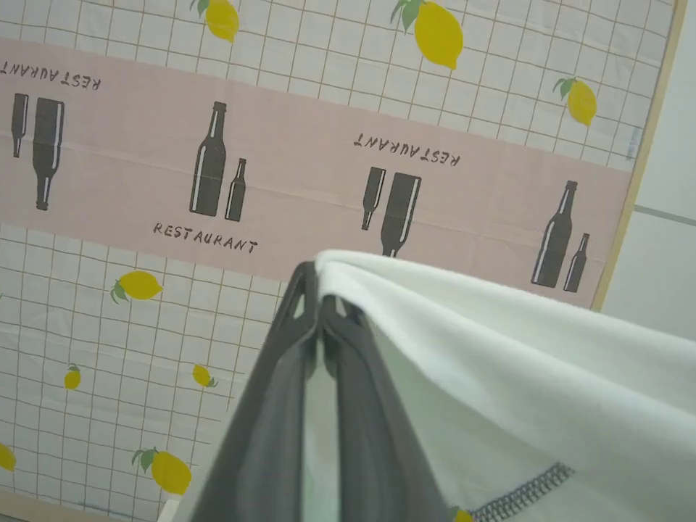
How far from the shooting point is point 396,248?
23.99 inches

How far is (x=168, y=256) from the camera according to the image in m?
0.57

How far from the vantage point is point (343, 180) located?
1.902ft

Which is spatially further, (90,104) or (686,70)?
(686,70)

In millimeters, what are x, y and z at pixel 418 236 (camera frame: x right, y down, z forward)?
(116, -42, 610)

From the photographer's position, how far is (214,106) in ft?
1.75

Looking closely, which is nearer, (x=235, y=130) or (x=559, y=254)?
(x=235, y=130)

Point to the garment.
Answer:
(531, 376)

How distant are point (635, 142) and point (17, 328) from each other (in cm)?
112.1

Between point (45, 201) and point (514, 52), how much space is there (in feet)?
2.65

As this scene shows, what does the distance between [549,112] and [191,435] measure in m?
0.83

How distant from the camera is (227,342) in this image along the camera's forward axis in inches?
23.76

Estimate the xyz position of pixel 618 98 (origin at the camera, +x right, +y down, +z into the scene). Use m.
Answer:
(0.446, -0.270, 0.612)

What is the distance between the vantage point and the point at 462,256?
2.051 feet

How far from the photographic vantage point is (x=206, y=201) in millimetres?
558

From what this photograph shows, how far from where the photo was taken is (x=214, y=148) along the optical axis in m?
0.55

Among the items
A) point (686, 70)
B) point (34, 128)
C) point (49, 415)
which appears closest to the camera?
point (34, 128)

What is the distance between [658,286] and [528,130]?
49.1cm
